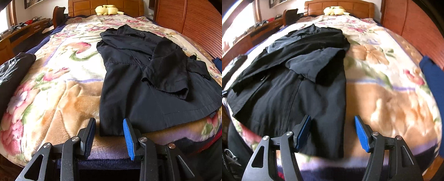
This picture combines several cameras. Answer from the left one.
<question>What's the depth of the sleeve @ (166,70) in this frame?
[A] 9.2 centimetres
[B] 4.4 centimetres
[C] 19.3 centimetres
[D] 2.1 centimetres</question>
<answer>C</answer>
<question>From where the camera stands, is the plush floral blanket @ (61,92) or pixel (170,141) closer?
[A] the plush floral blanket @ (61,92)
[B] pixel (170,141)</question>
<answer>B</answer>
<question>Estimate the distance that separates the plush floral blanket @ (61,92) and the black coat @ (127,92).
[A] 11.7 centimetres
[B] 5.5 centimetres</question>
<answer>A</answer>
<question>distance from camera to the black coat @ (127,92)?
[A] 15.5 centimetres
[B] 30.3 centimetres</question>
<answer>A</answer>
